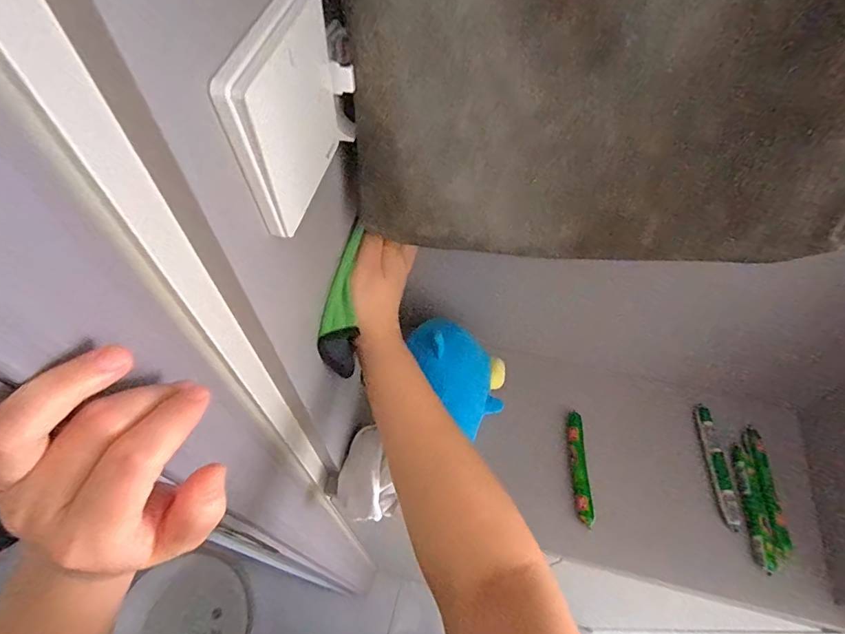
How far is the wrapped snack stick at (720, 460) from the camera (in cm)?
55.7
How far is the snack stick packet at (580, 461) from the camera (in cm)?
55.2
